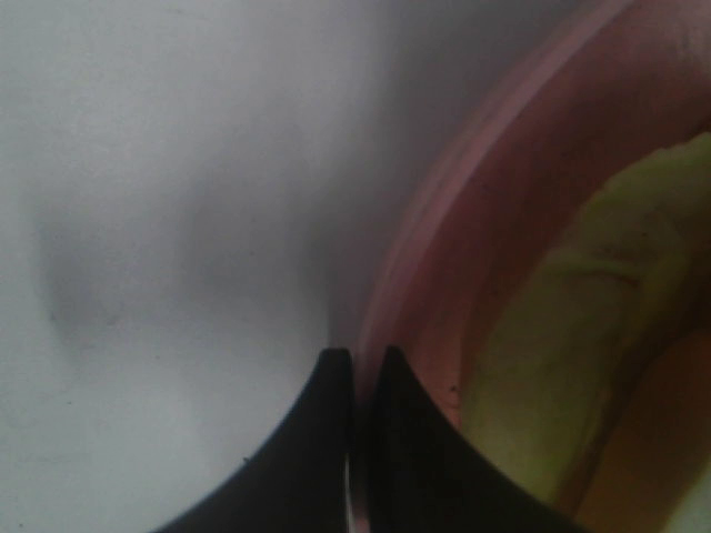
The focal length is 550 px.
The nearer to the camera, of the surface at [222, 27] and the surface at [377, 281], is the surface at [222, 27].
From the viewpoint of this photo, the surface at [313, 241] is 4.9 inches away.
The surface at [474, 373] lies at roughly 4.8 inches from the camera.
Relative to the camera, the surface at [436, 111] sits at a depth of 4.6 inches.
